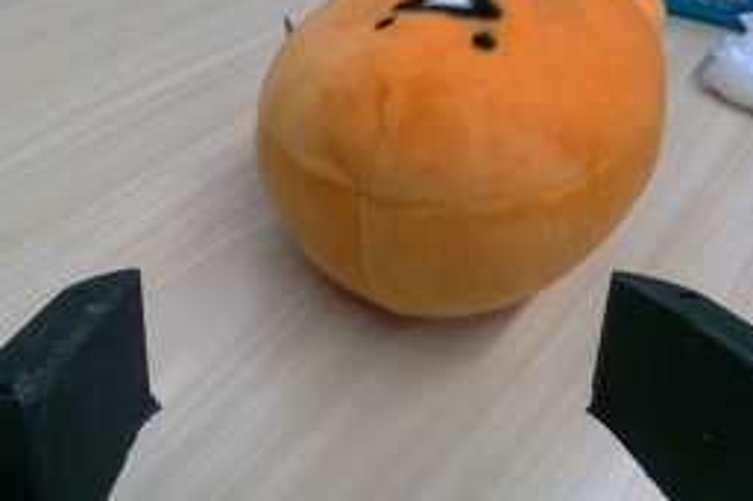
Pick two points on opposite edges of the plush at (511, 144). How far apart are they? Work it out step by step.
Real span ≈ 11.0 cm
Endpoints: (284, 43), (634, 200)
Apparent span = √((634 − 284)² + (200 − 43)²) = 384 px
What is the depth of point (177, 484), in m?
0.181
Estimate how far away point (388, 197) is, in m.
0.161
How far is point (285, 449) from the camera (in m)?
0.190
